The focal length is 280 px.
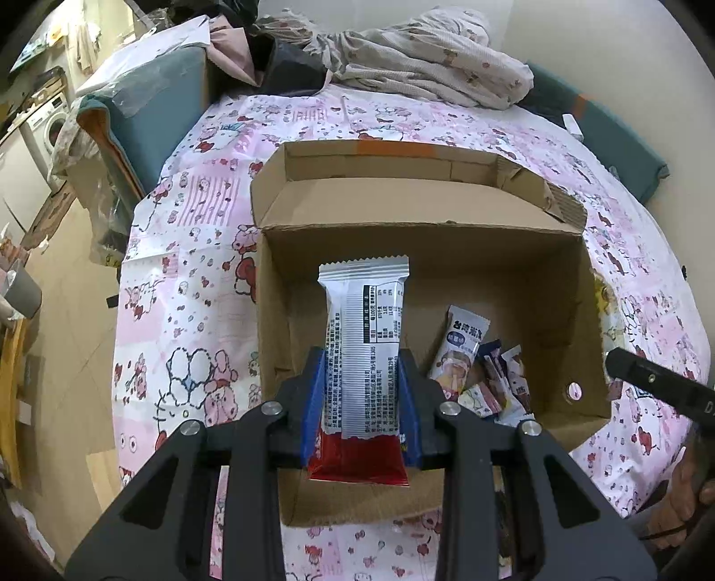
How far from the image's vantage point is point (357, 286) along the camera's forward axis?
0.407ft

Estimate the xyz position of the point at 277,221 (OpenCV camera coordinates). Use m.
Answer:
(-0.051, -0.040, 0.164)

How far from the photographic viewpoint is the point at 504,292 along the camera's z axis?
277mm

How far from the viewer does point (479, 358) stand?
24.7cm

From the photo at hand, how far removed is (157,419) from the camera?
0.20 m

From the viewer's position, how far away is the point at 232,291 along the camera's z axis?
28.4 centimetres

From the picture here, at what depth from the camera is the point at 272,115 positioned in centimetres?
52.2

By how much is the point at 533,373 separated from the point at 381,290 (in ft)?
0.80

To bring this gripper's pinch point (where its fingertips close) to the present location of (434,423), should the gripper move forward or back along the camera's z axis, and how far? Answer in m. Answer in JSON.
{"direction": "back", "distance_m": 0.056}

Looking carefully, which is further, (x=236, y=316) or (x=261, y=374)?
(x=236, y=316)

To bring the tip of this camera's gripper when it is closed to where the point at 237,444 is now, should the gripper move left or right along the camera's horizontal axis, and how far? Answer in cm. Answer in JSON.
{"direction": "left", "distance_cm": 3.3}

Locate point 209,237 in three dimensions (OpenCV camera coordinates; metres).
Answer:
(-0.198, -0.065, 0.322)

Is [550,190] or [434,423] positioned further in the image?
[550,190]

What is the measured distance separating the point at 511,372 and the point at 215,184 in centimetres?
47.1

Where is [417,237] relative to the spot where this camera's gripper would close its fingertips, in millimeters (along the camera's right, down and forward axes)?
(41, -69, 57)

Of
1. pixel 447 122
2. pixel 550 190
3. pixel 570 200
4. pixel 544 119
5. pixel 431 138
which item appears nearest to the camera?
pixel 570 200

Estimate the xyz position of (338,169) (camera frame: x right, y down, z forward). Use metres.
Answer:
(-0.025, -0.140, 0.309)

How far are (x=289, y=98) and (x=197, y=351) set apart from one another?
680mm

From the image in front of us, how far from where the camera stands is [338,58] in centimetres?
74.1

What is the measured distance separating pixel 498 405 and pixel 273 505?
0.24 meters

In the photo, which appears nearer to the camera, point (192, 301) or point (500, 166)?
point (192, 301)

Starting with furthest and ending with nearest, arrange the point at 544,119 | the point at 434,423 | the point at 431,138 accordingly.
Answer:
the point at 544,119 → the point at 431,138 → the point at 434,423

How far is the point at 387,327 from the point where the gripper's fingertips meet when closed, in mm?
26

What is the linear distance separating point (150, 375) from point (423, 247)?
0.989ft

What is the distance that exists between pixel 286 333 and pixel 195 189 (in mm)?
307

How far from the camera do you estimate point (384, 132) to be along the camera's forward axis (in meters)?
0.52

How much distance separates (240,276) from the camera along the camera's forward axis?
0.29 m
